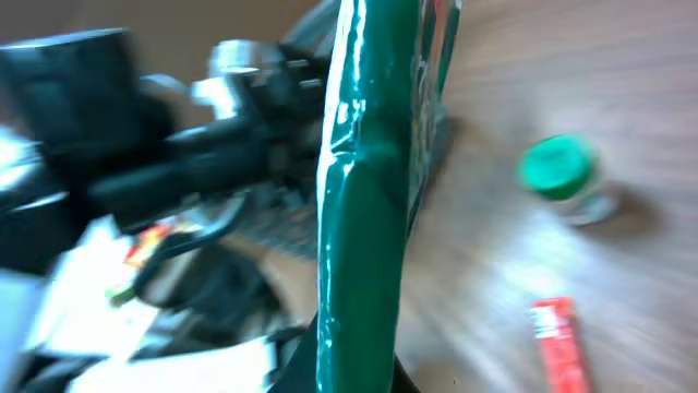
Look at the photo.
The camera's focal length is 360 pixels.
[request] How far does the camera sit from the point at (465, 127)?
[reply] 61.1 cm
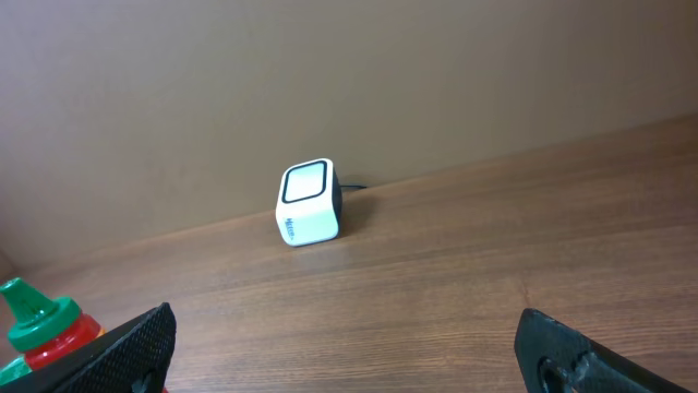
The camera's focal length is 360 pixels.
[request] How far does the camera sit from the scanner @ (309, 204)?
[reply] 50.7 cm
